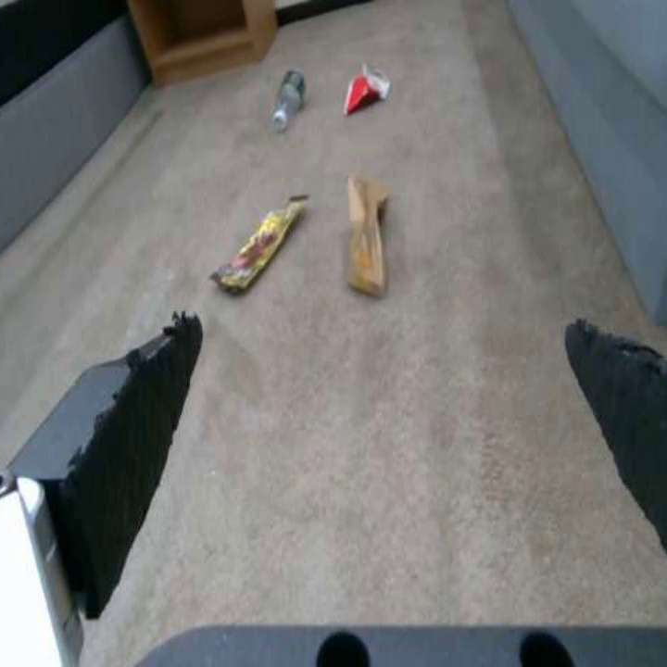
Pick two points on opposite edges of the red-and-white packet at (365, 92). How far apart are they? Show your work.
Actual span ≈ 12.9 cm
Opposite edges: (351, 113), (381, 72)
Span in the image = √((381 - 351)² + (113 - 72)²) = 51 px
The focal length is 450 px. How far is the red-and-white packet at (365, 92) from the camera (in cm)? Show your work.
Distance = focal length × actual span / span in the image = 450 × 12.9 / 51 = 113.8 cm
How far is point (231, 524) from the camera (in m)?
0.484
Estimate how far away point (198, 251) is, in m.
0.853
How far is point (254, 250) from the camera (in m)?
0.794
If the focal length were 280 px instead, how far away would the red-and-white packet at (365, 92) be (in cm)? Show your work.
Distance = focal length × actual span / span in the image = 280 × 12.9 / 51 = 70.8 cm
